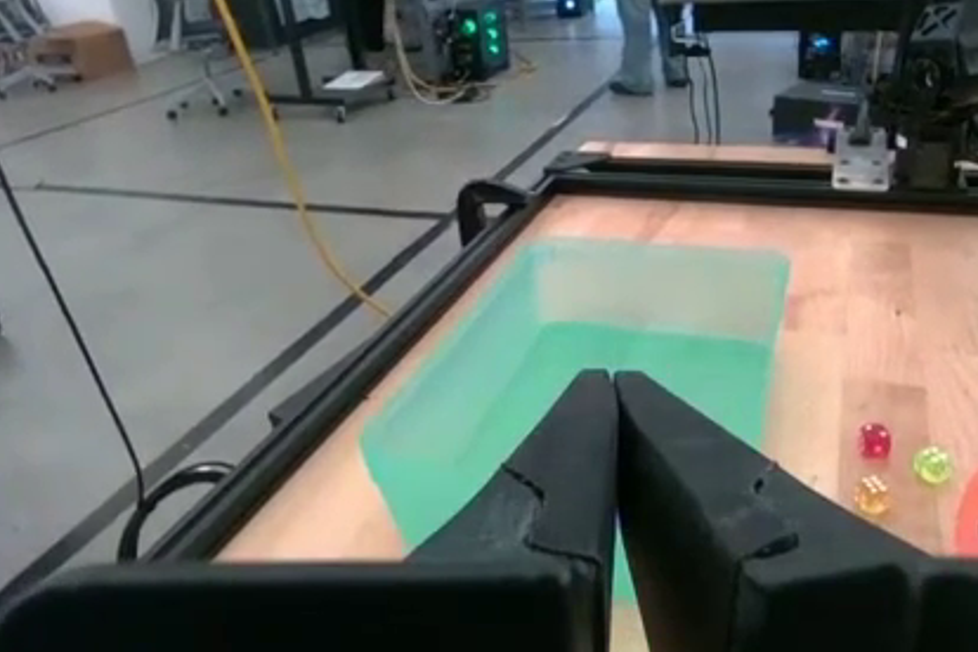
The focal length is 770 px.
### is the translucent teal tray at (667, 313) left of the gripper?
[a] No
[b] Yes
a

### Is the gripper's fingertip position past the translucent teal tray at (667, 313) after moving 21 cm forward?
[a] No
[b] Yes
a

